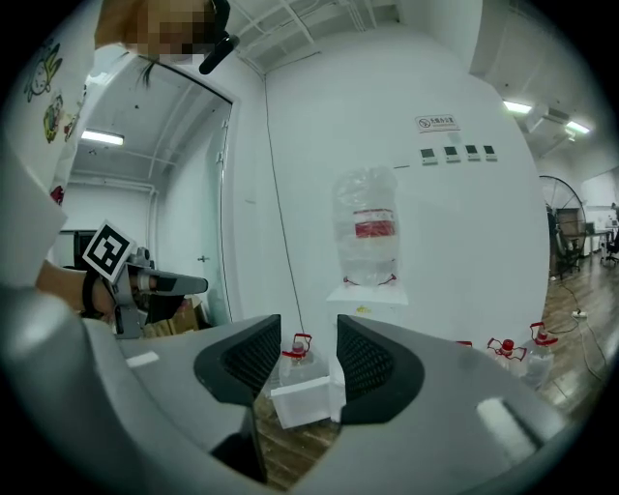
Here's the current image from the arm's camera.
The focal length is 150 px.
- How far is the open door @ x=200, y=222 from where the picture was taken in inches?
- 57.1 in
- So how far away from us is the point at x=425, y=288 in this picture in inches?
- 23.3 in
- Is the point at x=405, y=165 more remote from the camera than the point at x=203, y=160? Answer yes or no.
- no
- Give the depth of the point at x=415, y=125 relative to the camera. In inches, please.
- 22.3 in
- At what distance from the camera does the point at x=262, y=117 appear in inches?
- 41.8 in
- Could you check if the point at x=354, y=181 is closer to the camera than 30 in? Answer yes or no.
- yes
